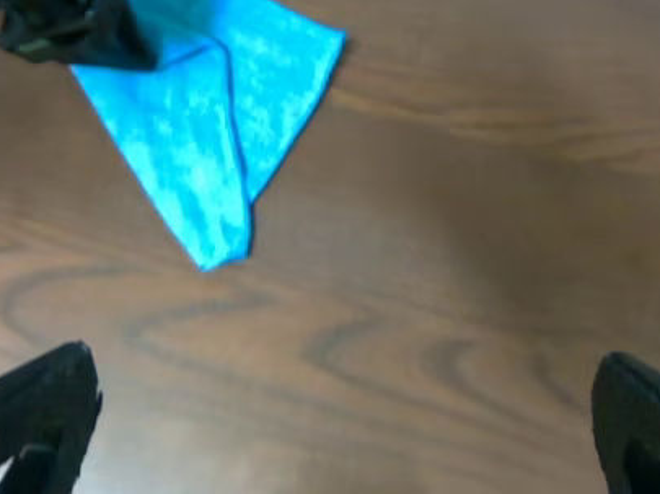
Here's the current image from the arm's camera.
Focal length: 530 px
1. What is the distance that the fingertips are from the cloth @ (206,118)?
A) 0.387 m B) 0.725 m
A
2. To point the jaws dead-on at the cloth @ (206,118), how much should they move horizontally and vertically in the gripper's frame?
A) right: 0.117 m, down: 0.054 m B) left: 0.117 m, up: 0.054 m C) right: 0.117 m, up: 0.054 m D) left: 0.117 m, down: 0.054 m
D
